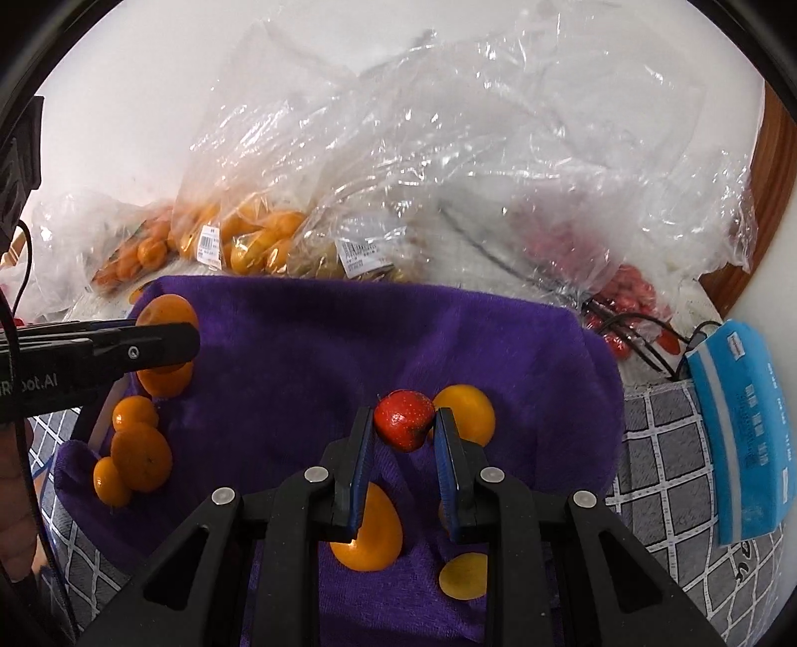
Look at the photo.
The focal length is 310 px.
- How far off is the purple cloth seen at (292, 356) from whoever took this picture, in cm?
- Around 18.7 centimetres
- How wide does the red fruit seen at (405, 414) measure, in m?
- Around 0.021 metres
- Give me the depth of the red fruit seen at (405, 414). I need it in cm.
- Around 10.7 centimetres
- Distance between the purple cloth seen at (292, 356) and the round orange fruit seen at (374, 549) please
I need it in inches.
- Around 5.0 inches
